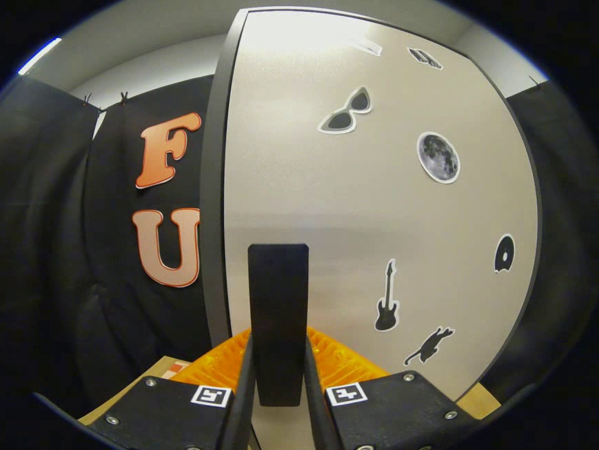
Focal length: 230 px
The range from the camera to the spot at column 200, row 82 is 72.7 cm.
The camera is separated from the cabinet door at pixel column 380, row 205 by 14.5 cm.
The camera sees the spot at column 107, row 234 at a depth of 68.6 cm.
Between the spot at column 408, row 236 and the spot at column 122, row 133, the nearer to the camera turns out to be the spot at column 408, row 236.
